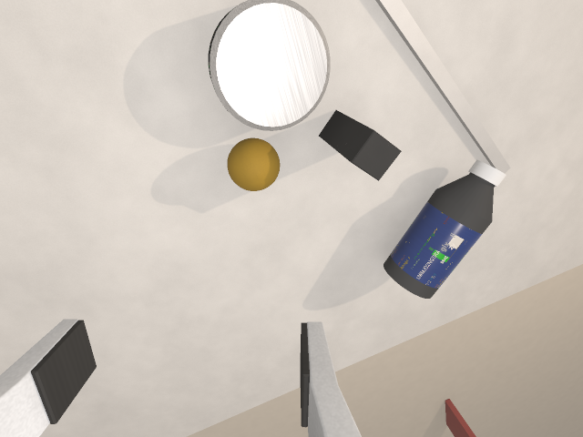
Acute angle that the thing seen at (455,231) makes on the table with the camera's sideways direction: 62 deg
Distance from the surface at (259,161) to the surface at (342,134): 69 millimeters
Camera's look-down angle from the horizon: 57 deg
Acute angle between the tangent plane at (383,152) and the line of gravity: 90 deg
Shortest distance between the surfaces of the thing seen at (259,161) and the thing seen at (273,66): 9 millimeters
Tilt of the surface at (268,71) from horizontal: 0 deg
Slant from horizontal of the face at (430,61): 1 deg
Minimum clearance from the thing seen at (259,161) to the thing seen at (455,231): 162 millimeters
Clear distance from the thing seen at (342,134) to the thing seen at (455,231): 105 millimeters
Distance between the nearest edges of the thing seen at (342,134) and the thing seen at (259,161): 42 millimeters
